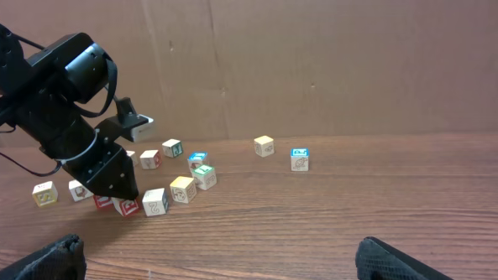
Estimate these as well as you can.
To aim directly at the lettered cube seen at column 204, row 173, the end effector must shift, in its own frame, down.
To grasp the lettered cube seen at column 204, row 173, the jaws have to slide left.
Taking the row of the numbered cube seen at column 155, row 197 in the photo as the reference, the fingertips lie below it.
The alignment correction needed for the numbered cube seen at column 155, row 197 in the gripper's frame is 110 mm to the left and 166 mm down.
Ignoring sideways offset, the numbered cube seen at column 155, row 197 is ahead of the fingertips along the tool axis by 274 mm.
